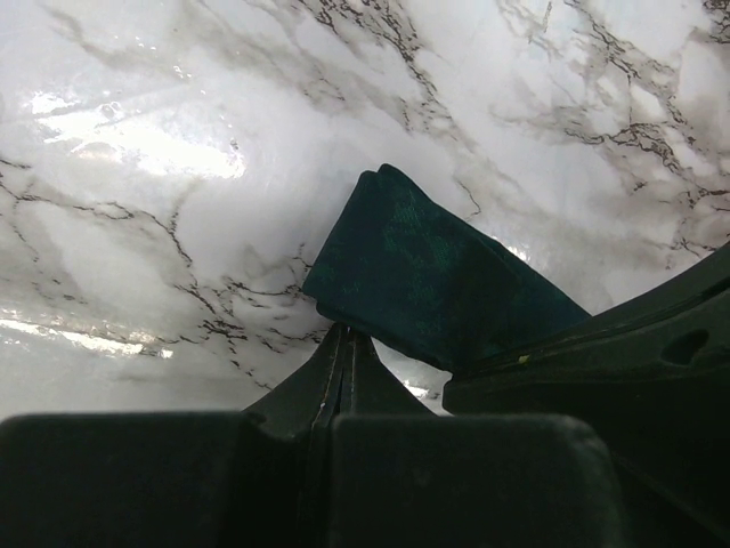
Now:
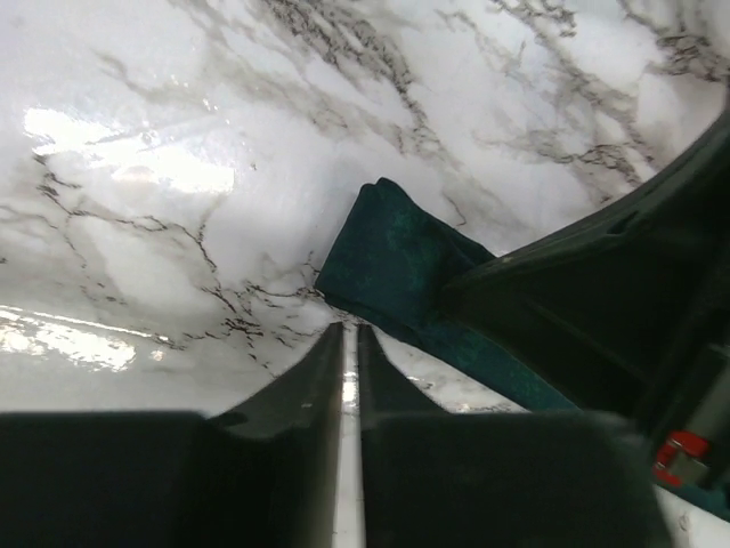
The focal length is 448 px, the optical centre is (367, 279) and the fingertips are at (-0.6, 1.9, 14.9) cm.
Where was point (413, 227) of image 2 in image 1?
[418, 223]
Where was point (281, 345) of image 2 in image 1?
[267, 350]
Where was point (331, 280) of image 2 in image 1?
[316, 283]
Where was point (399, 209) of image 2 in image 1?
[401, 201]
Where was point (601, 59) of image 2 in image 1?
[640, 24]
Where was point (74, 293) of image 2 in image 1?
[25, 291]
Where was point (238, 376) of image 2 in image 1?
[219, 385]
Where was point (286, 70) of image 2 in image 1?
[273, 31]
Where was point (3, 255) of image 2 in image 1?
out of view
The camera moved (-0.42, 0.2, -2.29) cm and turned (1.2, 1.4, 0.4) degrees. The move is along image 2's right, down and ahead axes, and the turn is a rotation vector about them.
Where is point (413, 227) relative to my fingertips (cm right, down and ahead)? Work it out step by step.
Match in image 1: (418, 223)
Lens distortion: small
With the camera's turn undone = (418, 223) rotated by (-1.2, -1.4, -0.4) degrees = (406, 232)
Disparity in x = 406 - 413 = -7 px, too small to triangulate
Depth by eye ≈ 17.1 cm
Right of the camera = (x - centre x) * depth / focal length = (413 - 367) * 17.1 / 448 = 1.8 cm
Down from the camera = (y - centre y) * depth / focal length = (227 - 279) * 17.1 / 448 = -2.0 cm
From the fingertips = (right, down, depth) - fingertips = (1.8, -2.0, 17.1) - (-0.6, 1.9, 14.9) = (2.4, -3.9, 2.2) cm
Between the fingers? no
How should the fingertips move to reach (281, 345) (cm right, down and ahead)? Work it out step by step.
Match in image 1: (267, 350)
Lens distortion: small
With the camera's turn undone = (267, 350) rotated by (-1.2, -1.4, -0.4) degrees = (256, 361)
Disparity in x = 256 - 281 = -25 px
Pixels from centre = 256 - 367 = -111 px
Depth = (focal length * move right - pixels from centre * move ahead) / disparity = (448 * (-0.42) - (-111) * (-2.29)) / (-25) = (-188.16 - 254.19) / (-25) = -442.35 / (-25) = 17.7 cm
Right of the camera = (x - centre x) * depth / focal length = (281 - 367) * 17.7 / 448 = -3.4 cm
Down from the camera = (y - centre y) * depth / focal length = (345 - 279) * 17.7 / 448 = 2.6 cm
From the fingertips = (right, down, depth) - fingertips = (-3.4, 2.6, 17.7) - (-0.6, 1.9, 14.9) = (-2.8, 0.7, 2.8) cm
Between the fingers? no
